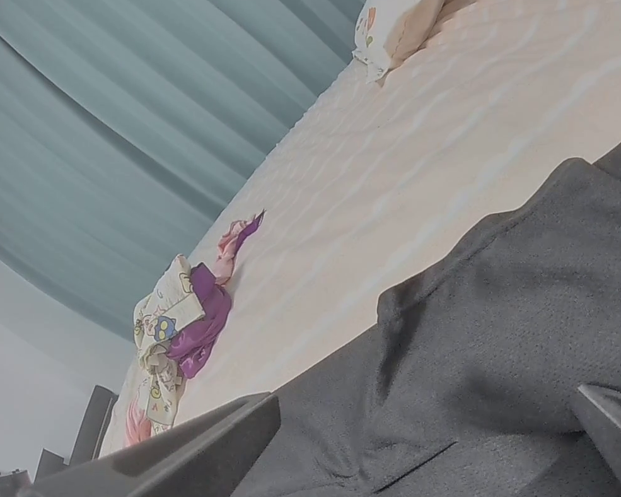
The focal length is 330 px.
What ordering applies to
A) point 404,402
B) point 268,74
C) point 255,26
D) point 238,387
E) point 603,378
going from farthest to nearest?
point 268,74
point 255,26
point 238,387
point 404,402
point 603,378

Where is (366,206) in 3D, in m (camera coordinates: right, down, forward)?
(0.053, -0.040, 0.310)

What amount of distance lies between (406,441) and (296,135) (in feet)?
3.230

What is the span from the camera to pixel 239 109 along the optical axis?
1584 mm

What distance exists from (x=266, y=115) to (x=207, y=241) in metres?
0.692

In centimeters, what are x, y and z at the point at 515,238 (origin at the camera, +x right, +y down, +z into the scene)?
(8.9, -0.4, 12.4)

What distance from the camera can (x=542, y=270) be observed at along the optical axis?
10.7cm

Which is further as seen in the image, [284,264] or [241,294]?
[241,294]

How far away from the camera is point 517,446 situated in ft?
0.285

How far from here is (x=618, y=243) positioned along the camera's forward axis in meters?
0.082

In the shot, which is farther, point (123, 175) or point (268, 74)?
point (123, 175)

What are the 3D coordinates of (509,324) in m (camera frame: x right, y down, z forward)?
(0.076, 0.031, 0.110)

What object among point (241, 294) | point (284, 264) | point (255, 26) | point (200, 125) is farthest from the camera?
point (200, 125)

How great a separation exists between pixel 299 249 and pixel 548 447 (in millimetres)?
338

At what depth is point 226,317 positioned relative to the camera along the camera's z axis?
513mm

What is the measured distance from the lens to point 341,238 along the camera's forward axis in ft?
1.042

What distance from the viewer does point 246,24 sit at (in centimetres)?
134.4

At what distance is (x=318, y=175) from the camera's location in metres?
0.513

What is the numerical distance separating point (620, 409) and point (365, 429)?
12.7 centimetres

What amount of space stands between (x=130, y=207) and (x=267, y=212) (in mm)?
1575

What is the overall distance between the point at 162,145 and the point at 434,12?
160.8 cm

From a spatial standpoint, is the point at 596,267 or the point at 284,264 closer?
the point at 596,267

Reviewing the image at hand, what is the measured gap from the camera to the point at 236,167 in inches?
69.52
